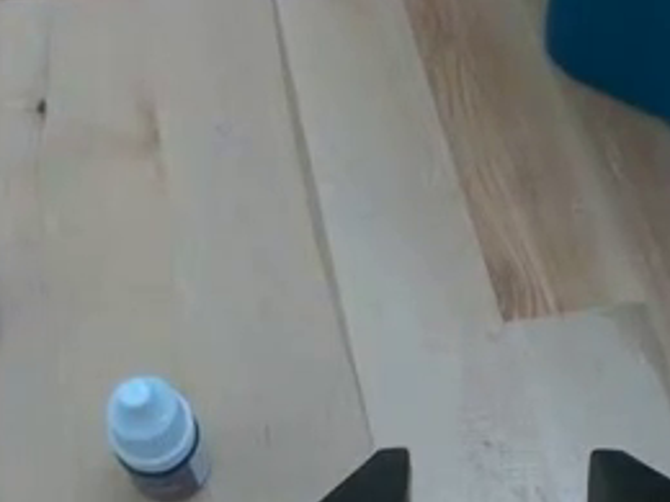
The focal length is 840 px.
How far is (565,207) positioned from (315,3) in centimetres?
11.4

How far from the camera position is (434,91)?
0.28m

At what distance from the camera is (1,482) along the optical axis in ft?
0.68

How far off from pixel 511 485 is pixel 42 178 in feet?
0.52

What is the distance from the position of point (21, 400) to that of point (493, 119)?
16.4 centimetres

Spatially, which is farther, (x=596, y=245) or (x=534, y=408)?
(x=596, y=245)

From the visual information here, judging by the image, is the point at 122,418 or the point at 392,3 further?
the point at 392,3

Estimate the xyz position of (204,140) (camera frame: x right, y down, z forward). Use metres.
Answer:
(-0.039, -0.033, 0.266)

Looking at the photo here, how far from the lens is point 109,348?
0.23 metres

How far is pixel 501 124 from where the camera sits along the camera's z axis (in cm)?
27.4

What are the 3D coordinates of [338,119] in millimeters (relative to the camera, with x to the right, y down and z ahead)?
(2, -41, 273)

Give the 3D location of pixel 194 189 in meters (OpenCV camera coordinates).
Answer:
(-0.041, -0.018, 0.255)

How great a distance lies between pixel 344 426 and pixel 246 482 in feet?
0.09

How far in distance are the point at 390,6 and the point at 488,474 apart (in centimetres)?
17.1

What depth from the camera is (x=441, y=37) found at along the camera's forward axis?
0.29 metres

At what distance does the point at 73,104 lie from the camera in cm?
27.2

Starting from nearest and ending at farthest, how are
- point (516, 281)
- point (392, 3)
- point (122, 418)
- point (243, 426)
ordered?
point (122, 418), point (243, 426), point (516, 281), point (392, 3)

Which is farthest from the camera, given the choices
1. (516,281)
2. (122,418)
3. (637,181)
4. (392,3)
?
(392,3)

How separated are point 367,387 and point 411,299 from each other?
0.03 m

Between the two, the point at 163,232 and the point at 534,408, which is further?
the point at 163,232

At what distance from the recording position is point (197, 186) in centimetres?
25.6

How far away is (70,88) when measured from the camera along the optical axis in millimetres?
275

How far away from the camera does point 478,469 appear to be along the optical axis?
0.21 m
